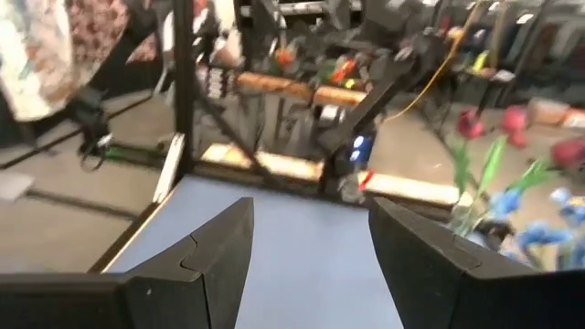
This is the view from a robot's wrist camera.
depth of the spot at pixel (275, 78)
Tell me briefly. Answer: Roughly 5.8 feet.
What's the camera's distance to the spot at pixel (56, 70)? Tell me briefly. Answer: Approximately 8.1 feet.
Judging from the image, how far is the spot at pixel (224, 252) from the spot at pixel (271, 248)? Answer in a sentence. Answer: My estimate is 1.7 feet.
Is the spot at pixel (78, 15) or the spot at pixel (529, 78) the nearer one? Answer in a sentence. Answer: The spot at pixel (78, 15) is nearer.
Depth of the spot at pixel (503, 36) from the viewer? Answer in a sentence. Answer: It's about 13.3 feet away.
